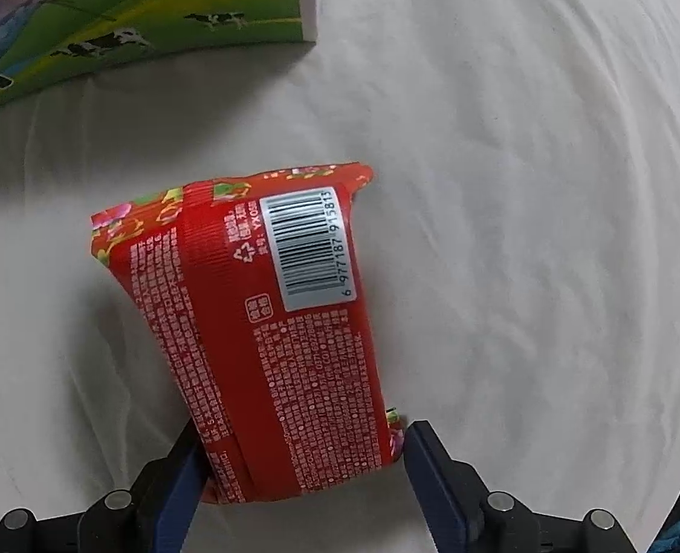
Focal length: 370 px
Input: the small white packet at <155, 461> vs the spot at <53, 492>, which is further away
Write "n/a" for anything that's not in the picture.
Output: n/a
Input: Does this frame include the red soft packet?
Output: yes
